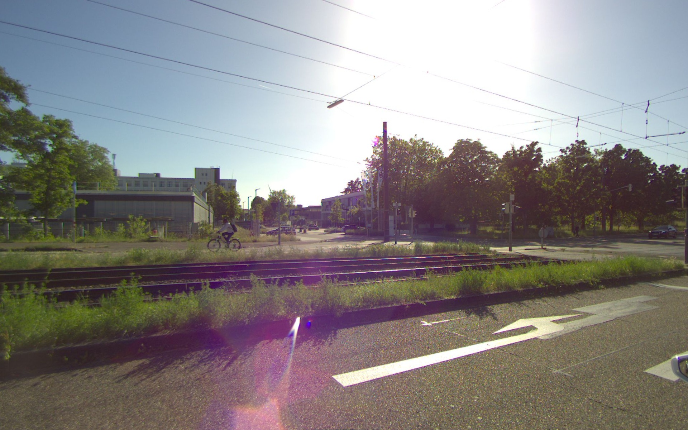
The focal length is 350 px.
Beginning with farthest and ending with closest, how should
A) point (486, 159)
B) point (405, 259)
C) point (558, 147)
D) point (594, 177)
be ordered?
1. point (558, 147)
2. point (594, 177)
3. point (486, 159)
4. point (405, 259)

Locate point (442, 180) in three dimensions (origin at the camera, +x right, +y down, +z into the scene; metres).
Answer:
(12.65, -4.76, 46.57)

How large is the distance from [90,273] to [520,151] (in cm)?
4781

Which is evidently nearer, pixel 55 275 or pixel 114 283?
pixel 114 283

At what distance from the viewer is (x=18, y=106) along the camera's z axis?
21.9 m

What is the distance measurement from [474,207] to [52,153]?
4185cm

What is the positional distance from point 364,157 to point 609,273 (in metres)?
58.5

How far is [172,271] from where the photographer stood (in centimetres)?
1014

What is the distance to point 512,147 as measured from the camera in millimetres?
45642

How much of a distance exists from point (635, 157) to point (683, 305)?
65605 millimetres

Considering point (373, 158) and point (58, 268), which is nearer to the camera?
point (58, 268)

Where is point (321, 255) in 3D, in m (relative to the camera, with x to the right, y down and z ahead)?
(-0.96, 1.41, 13.65)

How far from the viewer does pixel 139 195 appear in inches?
1632

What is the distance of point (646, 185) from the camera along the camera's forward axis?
61959 millimetres

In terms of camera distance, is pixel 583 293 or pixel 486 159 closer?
pixel 583 293

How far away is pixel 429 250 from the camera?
1686 centimetres

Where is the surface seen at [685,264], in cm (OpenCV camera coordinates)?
(1218, 163, 1268)

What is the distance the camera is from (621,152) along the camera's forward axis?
5835 centimetres

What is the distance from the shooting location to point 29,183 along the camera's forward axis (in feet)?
72.1

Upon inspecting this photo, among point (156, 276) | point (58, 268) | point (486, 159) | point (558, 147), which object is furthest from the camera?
point (558, 147)

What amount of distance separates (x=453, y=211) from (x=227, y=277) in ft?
136

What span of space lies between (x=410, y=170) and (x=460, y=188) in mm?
17039

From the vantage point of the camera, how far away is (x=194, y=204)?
150 ft
